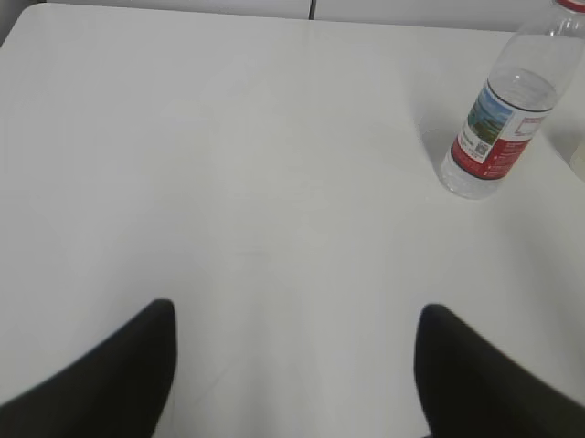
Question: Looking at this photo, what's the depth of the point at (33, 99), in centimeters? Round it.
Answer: 52 centimeters

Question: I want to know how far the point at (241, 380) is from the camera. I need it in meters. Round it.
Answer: 0.34 meters

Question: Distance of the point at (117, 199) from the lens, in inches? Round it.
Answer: 17 inches

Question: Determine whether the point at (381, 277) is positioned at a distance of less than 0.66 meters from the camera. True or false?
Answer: true

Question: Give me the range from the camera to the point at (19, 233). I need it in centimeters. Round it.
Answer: 40 centimeters

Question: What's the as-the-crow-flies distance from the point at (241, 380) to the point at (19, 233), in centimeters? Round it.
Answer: 24 centimeters

